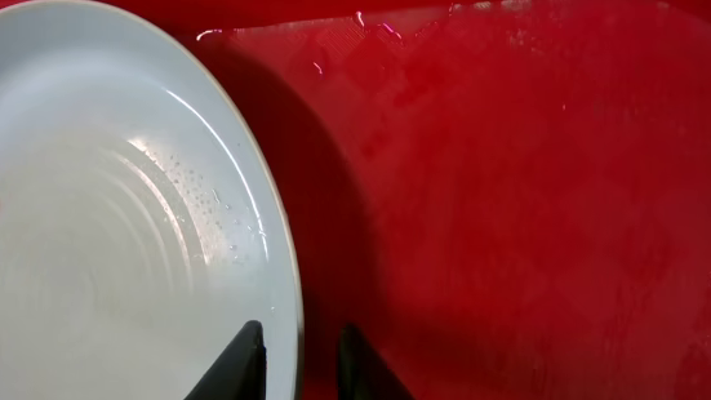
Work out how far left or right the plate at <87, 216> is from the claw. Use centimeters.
7.0 cm left
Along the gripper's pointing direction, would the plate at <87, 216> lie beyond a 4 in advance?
no
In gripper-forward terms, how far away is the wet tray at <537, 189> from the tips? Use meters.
0.017 m
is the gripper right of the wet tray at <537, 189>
no
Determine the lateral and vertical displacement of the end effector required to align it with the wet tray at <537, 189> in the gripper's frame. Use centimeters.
5.6 cm right, 3.0 cm up
